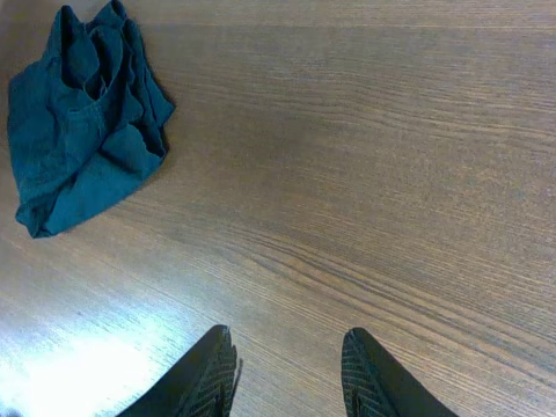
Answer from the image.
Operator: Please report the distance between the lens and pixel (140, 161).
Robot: approx. 0.480 meters
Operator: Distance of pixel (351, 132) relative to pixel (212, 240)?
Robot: approx. 0.188 meters
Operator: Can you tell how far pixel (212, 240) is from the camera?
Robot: approx. 0.417 meters
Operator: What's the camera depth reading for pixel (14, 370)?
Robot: approx. 0.519 meters
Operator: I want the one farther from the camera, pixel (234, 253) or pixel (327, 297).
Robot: pixel (234, 253)
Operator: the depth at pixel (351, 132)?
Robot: approx. 0.370 meters
